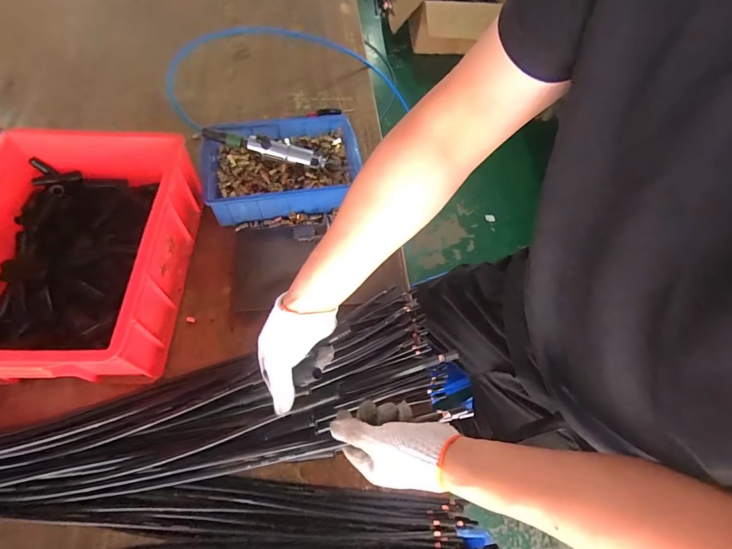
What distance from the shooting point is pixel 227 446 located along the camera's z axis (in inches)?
19.74

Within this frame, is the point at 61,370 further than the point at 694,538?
Yes

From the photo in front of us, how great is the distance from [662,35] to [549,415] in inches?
16.77

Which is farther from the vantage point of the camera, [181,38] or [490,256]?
[490,256]

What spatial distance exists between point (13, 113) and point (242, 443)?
39.41 inches

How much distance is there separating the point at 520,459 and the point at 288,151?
0.64 meters

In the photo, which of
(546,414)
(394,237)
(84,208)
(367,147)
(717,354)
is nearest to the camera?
(717,354)

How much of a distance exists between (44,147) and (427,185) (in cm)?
71.2

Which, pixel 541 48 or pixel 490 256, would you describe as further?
pixel 490 256

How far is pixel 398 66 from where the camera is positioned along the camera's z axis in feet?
7.63

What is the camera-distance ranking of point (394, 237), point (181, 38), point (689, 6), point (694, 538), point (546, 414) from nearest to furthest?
1. point (689, 6)
2. point (694, 538)
3. point (394, 237)
4. point (546, 414)
5. point (181, 38)

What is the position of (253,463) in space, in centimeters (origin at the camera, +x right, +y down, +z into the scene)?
(-14.3, 24.0, 48.0)

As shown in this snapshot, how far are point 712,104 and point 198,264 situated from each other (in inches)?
28.16

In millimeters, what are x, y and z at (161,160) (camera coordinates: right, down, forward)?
(-375, -210, 696)

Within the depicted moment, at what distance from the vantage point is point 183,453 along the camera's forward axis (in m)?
0.51

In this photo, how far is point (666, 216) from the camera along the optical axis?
0.23 m

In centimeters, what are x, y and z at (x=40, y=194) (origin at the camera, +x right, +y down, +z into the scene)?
(-57.9, -14.2, 67.3)

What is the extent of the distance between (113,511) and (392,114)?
1.94 m

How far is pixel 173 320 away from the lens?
636 millimetres

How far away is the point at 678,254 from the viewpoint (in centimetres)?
23.1

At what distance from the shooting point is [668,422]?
11.07 inches

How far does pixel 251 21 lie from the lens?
1.27m

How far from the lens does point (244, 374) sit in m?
0.55
